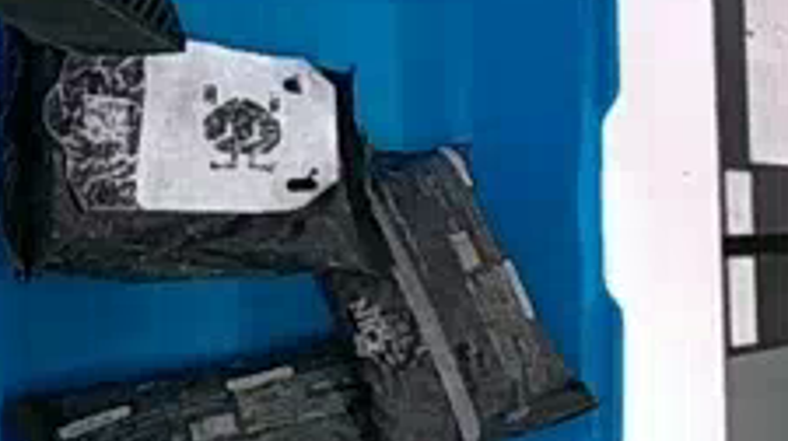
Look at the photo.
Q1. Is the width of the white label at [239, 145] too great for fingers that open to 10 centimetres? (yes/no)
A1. No.

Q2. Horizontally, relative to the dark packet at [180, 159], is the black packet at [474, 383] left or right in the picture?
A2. Right.

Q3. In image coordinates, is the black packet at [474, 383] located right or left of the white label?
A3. Right.

